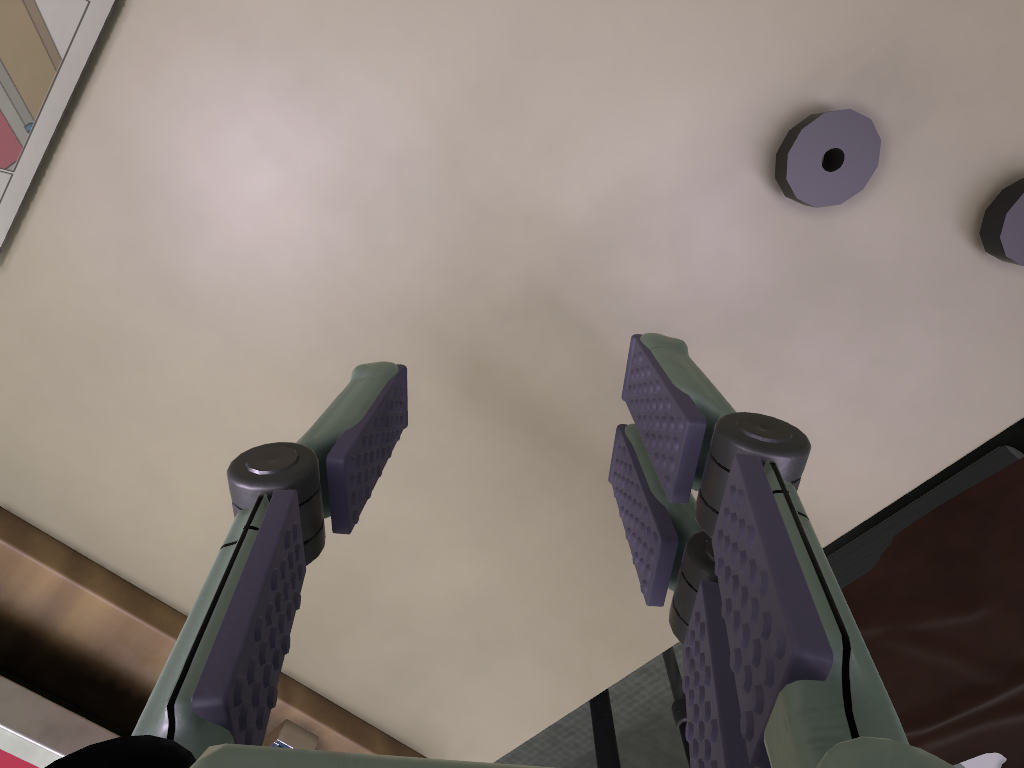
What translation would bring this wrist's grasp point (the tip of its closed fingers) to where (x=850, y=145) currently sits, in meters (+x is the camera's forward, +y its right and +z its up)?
(0.077, 0.131, 0.104)

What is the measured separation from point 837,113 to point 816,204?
0.03 meters

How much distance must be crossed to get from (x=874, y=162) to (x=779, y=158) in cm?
3.5

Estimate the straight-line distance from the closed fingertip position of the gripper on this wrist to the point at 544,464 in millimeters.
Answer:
163

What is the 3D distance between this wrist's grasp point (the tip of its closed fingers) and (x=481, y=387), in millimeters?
143

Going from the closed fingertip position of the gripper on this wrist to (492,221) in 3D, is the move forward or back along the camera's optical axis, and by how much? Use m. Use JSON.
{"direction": "forward", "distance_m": 0.108}

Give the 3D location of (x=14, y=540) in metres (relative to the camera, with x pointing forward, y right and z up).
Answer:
(0.305, -0.284, -0.089)

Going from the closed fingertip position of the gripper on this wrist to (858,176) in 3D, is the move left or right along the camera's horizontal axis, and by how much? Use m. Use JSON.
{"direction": "right", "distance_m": 0.137}

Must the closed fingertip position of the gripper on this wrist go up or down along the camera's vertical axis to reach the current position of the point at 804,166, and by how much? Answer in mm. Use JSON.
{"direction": "up", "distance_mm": 98}

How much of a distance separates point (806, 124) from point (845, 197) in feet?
0.11

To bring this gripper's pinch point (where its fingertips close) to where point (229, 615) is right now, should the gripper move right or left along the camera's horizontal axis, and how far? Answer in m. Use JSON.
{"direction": "left", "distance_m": 0.034}

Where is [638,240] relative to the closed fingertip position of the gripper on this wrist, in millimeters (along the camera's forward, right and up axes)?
(110, 57, 76)

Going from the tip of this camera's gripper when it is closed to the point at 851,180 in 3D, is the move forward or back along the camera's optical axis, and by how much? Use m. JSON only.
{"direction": "forward", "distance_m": 0.082}

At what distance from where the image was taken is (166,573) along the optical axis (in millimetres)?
330

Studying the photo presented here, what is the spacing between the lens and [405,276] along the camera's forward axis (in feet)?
0.82

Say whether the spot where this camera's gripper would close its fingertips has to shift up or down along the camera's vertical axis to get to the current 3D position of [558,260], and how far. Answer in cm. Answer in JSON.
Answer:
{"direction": "up", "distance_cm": 6.8}

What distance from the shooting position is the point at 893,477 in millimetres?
285

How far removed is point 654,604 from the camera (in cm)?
11.0

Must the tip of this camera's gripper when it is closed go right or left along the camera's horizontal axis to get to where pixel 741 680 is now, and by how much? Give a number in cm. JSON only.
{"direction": "right", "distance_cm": 2.7}

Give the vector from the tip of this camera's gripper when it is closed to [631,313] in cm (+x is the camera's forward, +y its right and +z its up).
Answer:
(12.3, 5.7, 4.5)
